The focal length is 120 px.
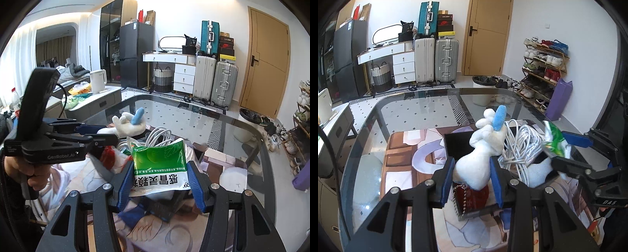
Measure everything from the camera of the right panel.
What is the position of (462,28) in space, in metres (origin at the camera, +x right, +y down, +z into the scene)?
(-0.176, -1.842, 1.603)

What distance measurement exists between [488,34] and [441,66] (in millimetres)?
1245

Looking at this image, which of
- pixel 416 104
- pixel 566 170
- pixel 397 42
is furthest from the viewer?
pixel 397 42

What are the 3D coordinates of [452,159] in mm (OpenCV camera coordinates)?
(-19, 29, 112)

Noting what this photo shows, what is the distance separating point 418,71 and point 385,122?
1.56 metres

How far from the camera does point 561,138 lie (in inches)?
5.31

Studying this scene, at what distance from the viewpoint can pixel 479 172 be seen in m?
0.11

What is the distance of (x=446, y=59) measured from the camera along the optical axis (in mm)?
1510

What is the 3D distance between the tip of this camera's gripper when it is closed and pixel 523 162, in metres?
0.08

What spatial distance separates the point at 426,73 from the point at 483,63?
4.107ft

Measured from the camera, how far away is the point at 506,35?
1891 mm

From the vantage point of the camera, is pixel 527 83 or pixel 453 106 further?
pixel 527 83

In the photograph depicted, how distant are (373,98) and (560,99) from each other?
8.516 ft

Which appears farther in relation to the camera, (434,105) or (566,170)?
(434,105)

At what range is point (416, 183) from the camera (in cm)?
17.8

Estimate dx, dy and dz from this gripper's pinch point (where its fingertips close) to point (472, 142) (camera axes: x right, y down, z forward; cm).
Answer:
(0.1, -2.0, 0.5)

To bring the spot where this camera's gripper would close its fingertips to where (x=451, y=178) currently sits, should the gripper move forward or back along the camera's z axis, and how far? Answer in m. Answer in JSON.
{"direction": "back", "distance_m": 0.032}

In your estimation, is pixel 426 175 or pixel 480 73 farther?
pixel 480 73

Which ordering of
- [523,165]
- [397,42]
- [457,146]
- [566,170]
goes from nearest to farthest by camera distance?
[566,170] < [523,165] < [457,146] < [397,42]

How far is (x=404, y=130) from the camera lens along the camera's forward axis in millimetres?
286

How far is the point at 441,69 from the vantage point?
63.13 inches

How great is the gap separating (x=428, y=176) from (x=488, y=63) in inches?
101.02

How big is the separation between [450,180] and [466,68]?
2.45 metres

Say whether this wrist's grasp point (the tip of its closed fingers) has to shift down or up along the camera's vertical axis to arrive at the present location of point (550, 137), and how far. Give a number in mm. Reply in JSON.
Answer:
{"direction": "up", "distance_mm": 24}

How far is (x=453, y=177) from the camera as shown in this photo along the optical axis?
108 mm

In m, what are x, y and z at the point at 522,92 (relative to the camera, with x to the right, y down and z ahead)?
(0.819, -0.594, 1.765)

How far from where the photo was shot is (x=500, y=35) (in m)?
1.86
